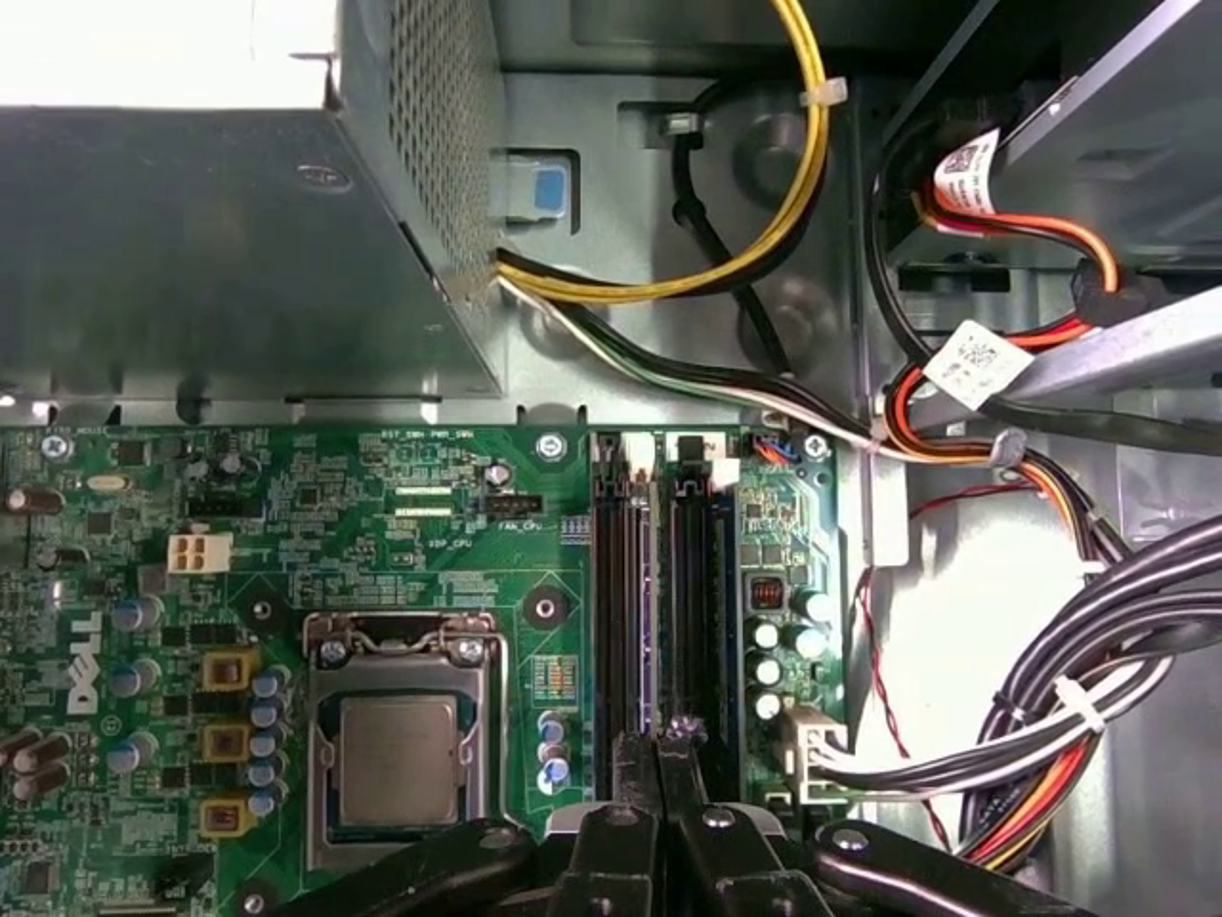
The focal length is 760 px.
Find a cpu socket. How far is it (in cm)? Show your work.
Position in the image: (398, 755)
Endpoints: (310, 743), (500, 739)
Size in the image = √((500 - 310)² + (743 - 739)²) = 190 px
Actual size ≈ 4.9 cm
Distance from the camera = focal length · actual size / size in the image = 760 · 4.9 / 190 = 19.6 cm
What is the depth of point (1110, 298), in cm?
13.6
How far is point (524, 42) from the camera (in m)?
0.214
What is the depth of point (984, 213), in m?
0.156
